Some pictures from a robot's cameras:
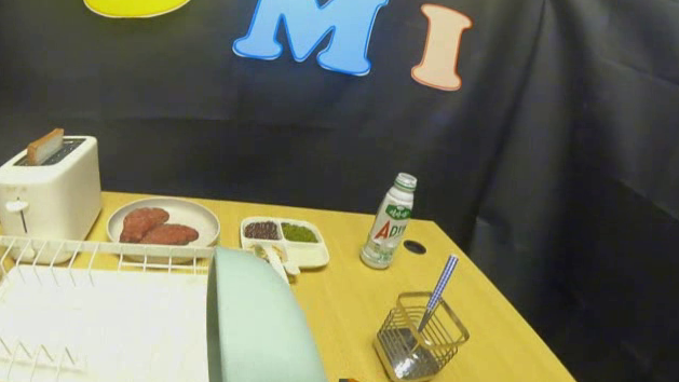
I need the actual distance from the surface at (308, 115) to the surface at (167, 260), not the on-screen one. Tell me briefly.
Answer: ~53.6 cm
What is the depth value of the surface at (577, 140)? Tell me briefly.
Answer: 86.1 cm, roughly.
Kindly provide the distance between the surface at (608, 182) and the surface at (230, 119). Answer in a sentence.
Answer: They're about 99.6 cm apart.
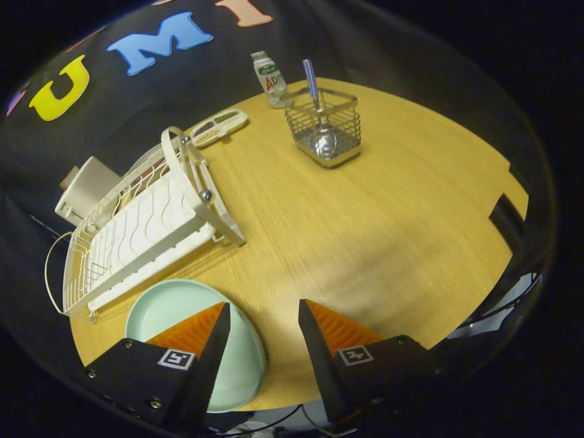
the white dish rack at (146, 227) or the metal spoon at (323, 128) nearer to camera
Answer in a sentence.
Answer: I'd say the metal spoon.
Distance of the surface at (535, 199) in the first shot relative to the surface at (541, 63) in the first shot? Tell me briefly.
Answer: Somewhere around 52.1 cm.
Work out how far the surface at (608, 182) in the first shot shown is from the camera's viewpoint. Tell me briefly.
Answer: Roughly 77.0 cm.
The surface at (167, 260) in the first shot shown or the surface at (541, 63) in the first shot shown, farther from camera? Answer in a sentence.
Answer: The farther one is the surface at (541, 63) in the first shot shown.
